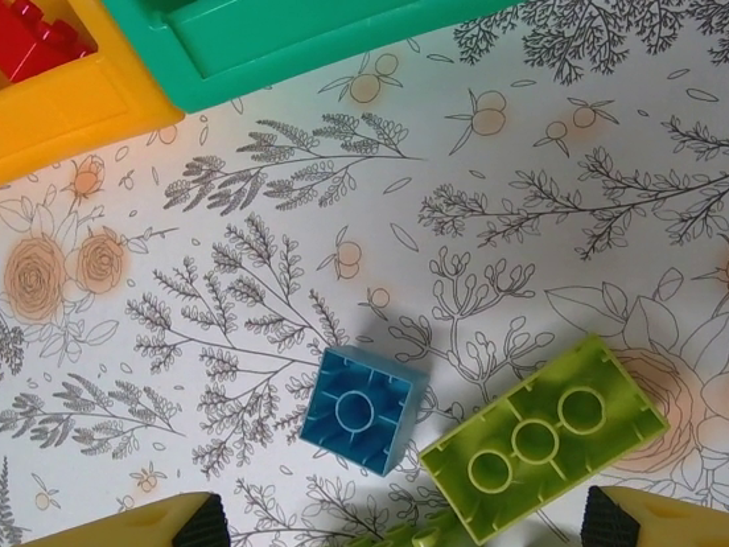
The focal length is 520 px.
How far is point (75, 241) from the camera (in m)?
0.232
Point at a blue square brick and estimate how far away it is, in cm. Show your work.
Pixel: (358, 407)
Edge pixels: (312, 392), (412, 427)
Apparent span = sqrt((412 - 312)^2 + (427 - 392)^2) = 106 px
Real span ≈ 3.5 cm
Depth = focal length * real span / apparent span = 520 * 3.5 / 106 = 17.2 cm
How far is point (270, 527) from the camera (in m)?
0.199
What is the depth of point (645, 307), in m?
0.157
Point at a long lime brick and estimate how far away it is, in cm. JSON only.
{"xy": [543, 434], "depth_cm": 15.2}
